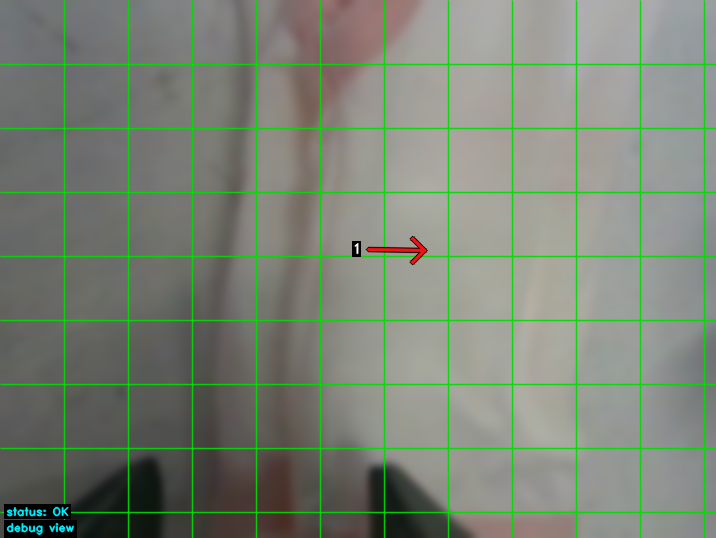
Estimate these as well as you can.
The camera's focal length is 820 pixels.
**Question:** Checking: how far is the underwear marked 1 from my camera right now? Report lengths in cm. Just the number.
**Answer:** 16

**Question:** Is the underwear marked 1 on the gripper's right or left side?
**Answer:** right

